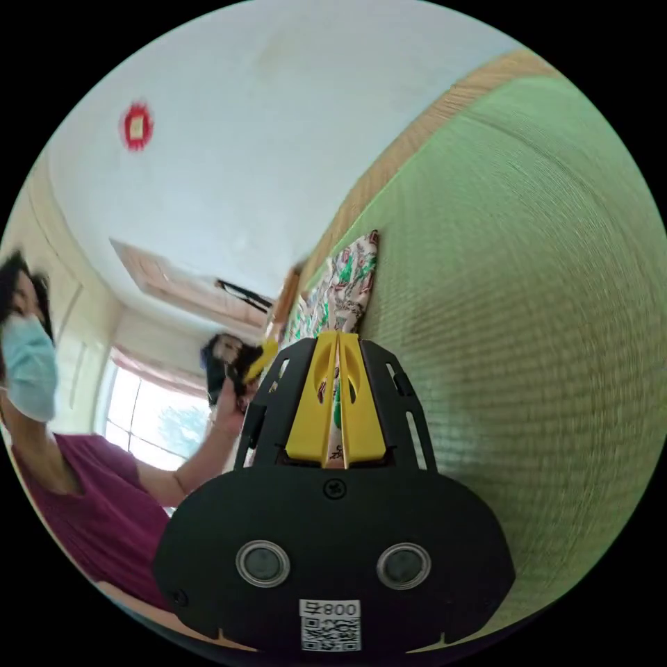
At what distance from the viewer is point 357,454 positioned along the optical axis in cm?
5.9

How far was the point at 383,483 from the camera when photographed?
45mm

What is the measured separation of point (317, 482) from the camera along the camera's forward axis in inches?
1.79

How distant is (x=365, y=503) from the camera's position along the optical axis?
0.133 feet

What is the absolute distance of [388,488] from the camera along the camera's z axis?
44mm

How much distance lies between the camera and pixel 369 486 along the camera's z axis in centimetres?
4.5

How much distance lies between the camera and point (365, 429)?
67 millimetres

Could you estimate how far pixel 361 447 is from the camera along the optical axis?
0.06 m
